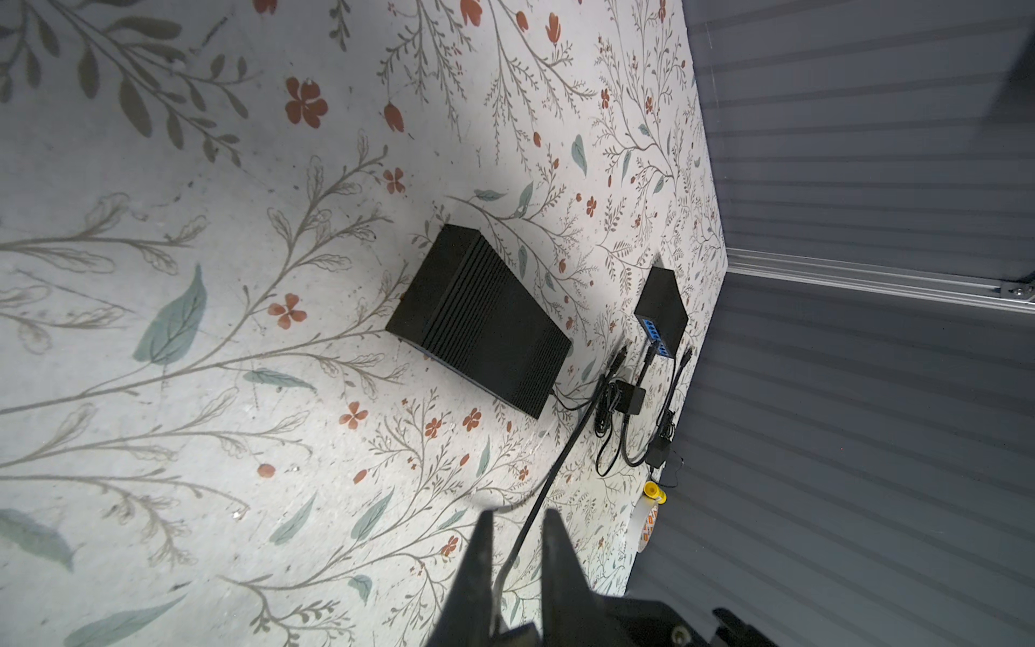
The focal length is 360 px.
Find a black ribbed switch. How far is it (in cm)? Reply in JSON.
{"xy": [481, 319], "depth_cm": 21.4}
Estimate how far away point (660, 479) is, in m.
0.81
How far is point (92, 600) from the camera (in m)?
0.13
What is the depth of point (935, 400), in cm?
61.9
